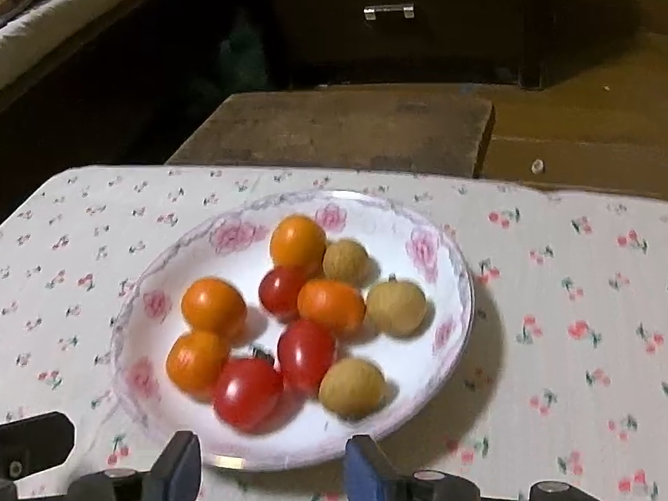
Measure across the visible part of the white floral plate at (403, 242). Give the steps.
Actual span ≈ 18.1 cm
Edges: (119, 397), (466, 263)
Apparent span = √((466 − 119)² + (397 − 263)²) = 372 px
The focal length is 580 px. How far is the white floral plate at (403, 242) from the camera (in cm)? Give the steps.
Distance = focal length × actual span ÷ apparent span = 580 × 18.1 ÷ 372 = 28.2 cm
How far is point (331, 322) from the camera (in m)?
0.28
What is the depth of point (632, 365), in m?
0.24
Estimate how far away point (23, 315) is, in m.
0.39
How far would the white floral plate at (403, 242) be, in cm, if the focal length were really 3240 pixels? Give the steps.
Distance = focal length × actual span ÷ apparent span = 3240 × 18.1 ÷ 372 = 157.6 cm
